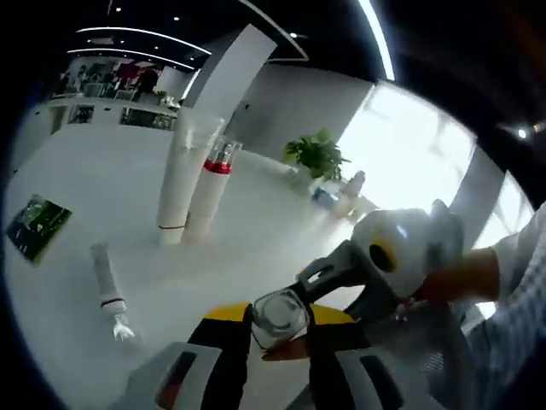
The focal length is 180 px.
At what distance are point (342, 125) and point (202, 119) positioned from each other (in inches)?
97.54

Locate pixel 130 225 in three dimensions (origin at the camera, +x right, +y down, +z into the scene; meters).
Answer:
(-0.234, 0.006, 0.208)

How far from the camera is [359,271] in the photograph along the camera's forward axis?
155 millimetres

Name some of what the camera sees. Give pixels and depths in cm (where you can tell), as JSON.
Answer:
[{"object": "potted plant", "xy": [317, 155], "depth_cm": 95.9}, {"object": "clear cap", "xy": [277, 316]}, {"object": "white tube", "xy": [107, 286]}]

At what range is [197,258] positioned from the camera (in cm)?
24.0

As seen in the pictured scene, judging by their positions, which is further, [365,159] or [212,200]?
[365,159]

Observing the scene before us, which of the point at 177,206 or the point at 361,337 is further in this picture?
the point at 177,206

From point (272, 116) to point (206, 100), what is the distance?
1.107 meters

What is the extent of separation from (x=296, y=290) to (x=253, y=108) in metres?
3.379

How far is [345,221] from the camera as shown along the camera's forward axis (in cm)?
86.9

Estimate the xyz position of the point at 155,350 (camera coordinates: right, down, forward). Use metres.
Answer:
(-0.119, 0.123, 0.107)

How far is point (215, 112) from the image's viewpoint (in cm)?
221.9

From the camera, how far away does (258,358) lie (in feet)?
0.517

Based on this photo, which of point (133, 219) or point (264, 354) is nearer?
point (264, 354)

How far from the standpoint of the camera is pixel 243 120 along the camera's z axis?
2.898 m

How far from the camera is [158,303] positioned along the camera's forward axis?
15.1 centimetres

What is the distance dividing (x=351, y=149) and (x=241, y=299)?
244.2 cm

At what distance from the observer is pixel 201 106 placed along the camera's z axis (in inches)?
79.04
